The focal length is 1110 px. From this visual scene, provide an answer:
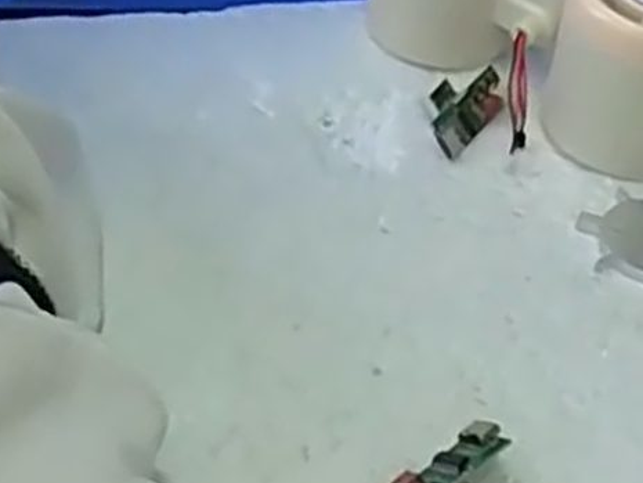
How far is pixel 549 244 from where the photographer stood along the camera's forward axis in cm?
33.3

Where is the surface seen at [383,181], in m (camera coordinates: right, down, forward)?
(0.020, -0.019, 0.350)

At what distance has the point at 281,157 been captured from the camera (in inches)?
14.00

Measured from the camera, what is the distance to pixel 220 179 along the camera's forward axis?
13.49 inches

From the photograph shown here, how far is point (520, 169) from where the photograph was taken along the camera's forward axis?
13.99 inches

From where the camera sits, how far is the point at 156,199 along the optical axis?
333 millimetres

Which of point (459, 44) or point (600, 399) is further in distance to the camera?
point (459, 44)

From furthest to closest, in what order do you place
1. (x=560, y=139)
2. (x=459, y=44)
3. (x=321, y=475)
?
(x=459, y=44) > (x=560, y=139) > (x=321, y=475)

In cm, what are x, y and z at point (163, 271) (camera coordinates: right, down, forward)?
(-4.5, 0.9, 31.3)

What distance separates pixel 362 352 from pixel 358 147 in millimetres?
89

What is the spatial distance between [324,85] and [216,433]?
144 mm

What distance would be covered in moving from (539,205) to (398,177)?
0.04 m

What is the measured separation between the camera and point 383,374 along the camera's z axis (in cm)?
29.6

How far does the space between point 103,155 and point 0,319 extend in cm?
13.6

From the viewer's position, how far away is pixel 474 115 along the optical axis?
361 mm

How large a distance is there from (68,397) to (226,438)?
0.08 metres

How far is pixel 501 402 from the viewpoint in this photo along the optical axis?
290mm

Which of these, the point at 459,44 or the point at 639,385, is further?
the point at 459,44

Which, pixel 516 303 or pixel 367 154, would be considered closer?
pixel 516 303

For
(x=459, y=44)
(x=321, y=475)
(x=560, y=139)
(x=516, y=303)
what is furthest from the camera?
(x=459, y=44)

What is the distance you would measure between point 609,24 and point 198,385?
0.16 metres

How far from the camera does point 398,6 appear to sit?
1.303ft

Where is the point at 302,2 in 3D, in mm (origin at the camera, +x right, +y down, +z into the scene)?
(-7, -91, 420)
